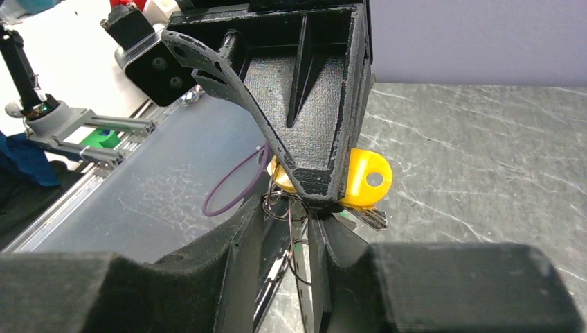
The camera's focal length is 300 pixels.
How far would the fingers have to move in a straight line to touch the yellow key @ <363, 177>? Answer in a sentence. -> From the end effector fingertips to the yellow key @ <363, 177> it is 51 millimetres.
